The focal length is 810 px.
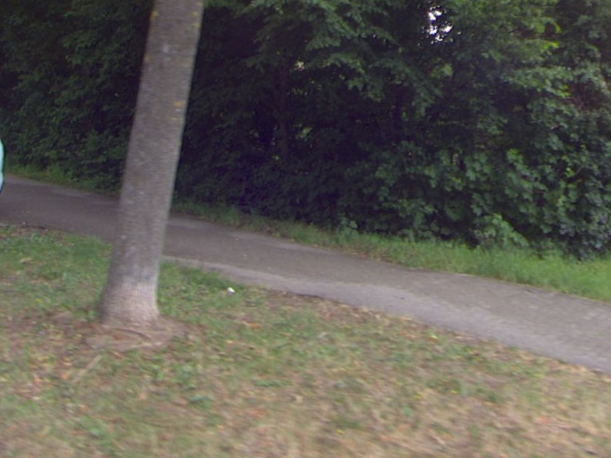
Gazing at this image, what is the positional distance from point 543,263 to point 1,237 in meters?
6.64

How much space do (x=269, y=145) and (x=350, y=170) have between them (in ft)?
10.2

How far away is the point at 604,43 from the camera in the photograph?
12604 millimetres

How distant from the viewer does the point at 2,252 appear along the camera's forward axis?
7.95m

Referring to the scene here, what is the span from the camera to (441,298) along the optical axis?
8105 mm

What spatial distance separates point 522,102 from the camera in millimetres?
12952

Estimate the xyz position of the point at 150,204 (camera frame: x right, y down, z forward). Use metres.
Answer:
(-0.96, -0.16, 5.14)

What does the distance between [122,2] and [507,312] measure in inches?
345

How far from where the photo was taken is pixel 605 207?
1183cm

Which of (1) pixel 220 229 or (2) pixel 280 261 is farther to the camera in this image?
(1) pixel 220 229

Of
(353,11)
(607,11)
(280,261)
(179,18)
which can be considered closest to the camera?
(179,18)

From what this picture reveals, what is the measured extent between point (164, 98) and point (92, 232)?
17.0ft

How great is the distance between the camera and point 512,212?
12.2m

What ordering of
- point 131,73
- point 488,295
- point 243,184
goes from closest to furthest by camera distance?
1. point 488,295
2. point 243,184
3. point 131,73

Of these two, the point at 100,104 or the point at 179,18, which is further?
the point at 100,104

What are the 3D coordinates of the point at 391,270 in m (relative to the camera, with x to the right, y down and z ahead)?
(1.07, 0.48, 10.07)

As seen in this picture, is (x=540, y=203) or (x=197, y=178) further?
(x=197, y=178)

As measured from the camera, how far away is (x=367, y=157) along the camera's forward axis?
14591mm

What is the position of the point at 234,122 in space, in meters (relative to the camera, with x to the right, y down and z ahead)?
(-1.13, -1.66, 13.05)

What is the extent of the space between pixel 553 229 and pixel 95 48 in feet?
29.6

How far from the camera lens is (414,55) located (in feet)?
42.9

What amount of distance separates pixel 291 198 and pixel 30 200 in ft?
13.3

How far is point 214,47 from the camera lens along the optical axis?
48.3ft
